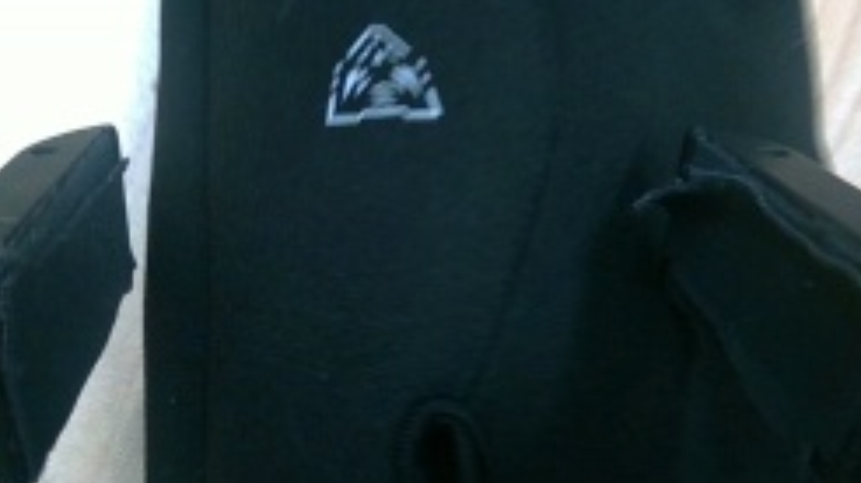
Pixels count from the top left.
2.9 centimeters of clearance, enough for the small white logo? Yes
The small white logo — depth in centimetres? Digits only. 11.5
